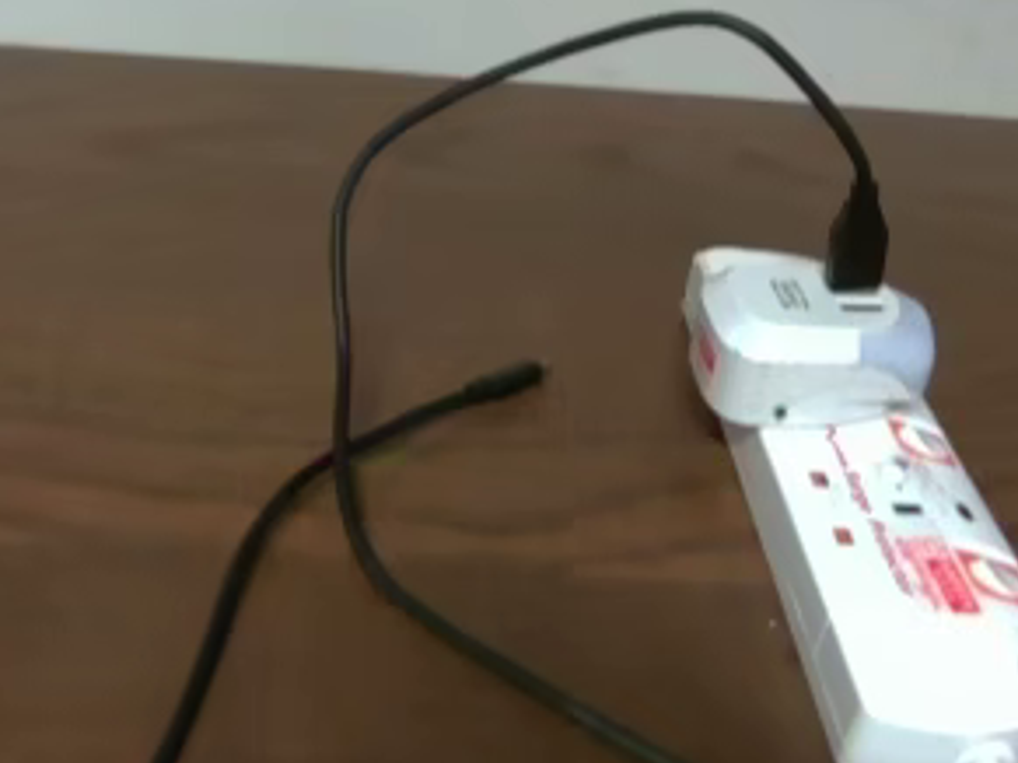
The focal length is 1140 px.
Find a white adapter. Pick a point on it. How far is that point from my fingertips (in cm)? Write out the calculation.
Where the fingertips would meet: pixel (448, 667), depth ~ 9.5 cm
White adapter: pixel (907, 600), depth ~ 28.8 cm
Forward = object depth - fingertip depth = 28.8 - 9.5 = 19.3 cm
Right of the fingertips ~ 11.7 cm
Down from the fingertips ~ 5.4 cm
Distance = sqrt(forward**2 + right**2 + down**2) = sqrt(19.3**2 + 11.7**2 + 5.4**2) = 23.2 cm
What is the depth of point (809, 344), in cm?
34.1
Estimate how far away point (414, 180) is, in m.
0.53
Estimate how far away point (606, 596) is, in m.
0.32
